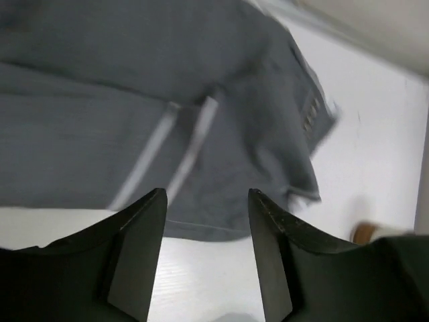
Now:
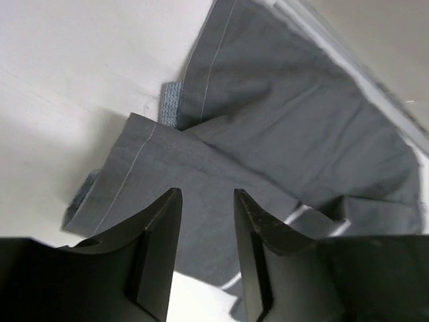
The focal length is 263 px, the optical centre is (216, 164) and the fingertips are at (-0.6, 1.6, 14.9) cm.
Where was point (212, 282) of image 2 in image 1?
[98, 207]
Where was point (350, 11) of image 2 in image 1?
out of view
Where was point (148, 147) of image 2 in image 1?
out of view
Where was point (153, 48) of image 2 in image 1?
out of view
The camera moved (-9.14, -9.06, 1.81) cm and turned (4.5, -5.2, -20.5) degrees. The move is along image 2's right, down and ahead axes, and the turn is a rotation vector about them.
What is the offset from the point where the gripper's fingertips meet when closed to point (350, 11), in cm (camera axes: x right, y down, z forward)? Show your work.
Match in image 1: out of view, so can't triangulate
Depth ≈ 26.8 cm
Right of the camera ≈ 13.9 cm
Down from the camera ≈ -15.9 cm
From the fingertips = (right, down, depth) - fingertips = (13.9, -15.9, 26.8) - (-0.6, 1.6, 14.9) = (14.5, -17.5, 11.9) cm
Between the fingers? no
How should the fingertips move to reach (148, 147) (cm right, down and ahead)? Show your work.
Match in image 1: out of view, so can't triangulate
Depth ≈ 22.6 cm
Right of the camera = (x - centre x) × depth / focal length = (148 - 216) × 22.6 / 263 = -5.8 cm
Down from the camera = (y - centre y) × depth / focal length = (147 - 164) × 22.6 / 263 = -1.5 cm
From the fingertips = (right, down, depth) - fingertips = (-5.8, -1.5, 22.6) - (-0.6, 1.6, 14.9) = (-5.2, -3.1, 7.7) cm
Between the fingers? no
